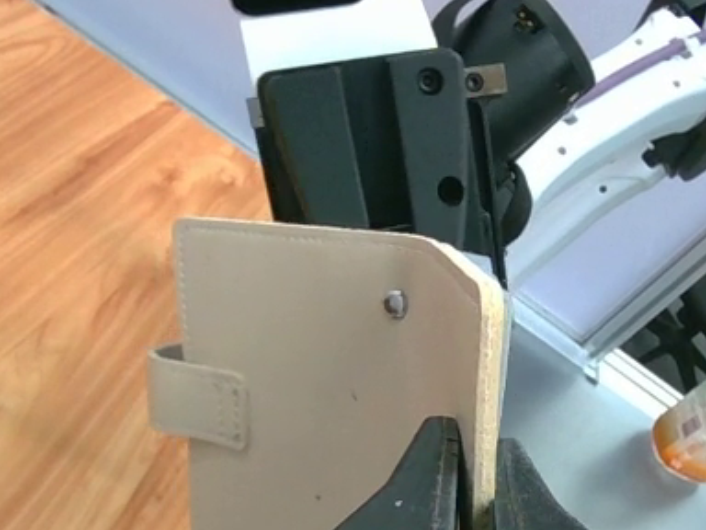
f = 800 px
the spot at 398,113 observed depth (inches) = 9.2
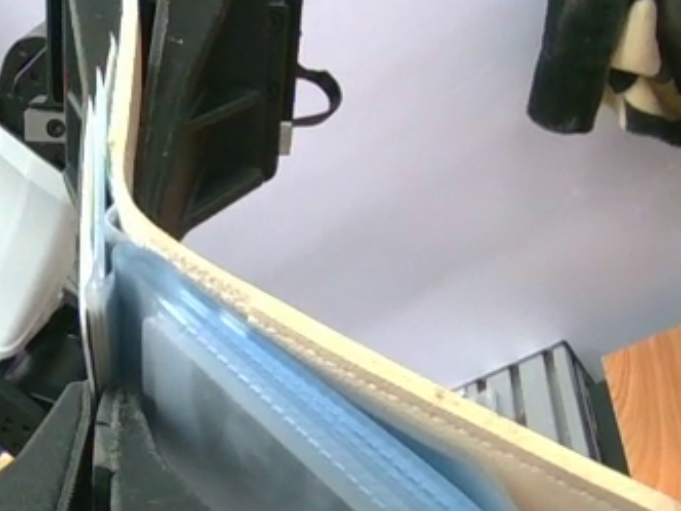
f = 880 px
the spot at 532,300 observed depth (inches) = 30.1
